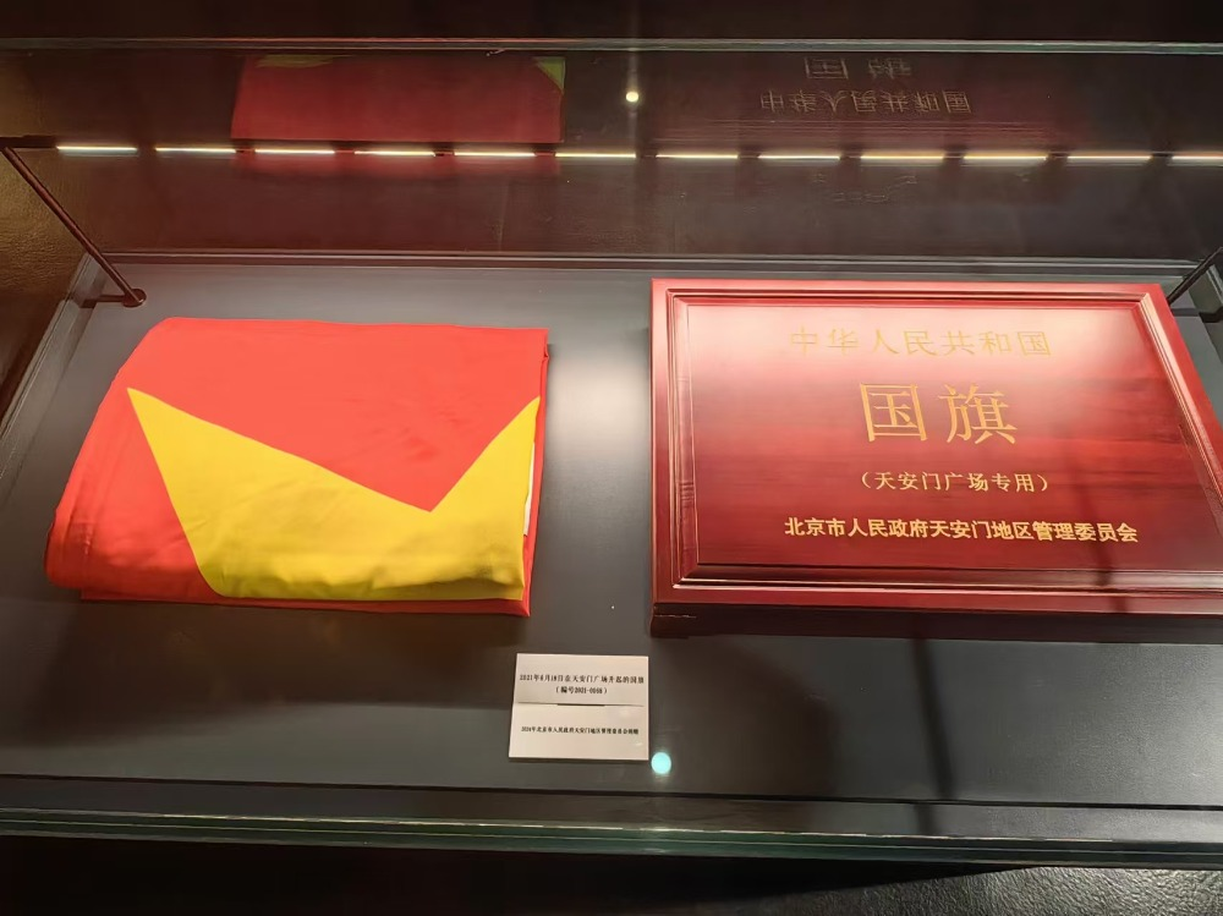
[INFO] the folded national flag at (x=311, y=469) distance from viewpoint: 89.2 cm
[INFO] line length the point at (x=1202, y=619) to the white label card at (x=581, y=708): 55.4 cm
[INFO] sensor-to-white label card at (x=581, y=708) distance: 84.1 cm
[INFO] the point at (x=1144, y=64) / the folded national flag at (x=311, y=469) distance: 80.3 cm
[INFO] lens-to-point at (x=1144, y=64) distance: 78.3 cm
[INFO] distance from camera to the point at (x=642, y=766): 81.6 cm
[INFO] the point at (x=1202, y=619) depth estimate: 83.7 cm
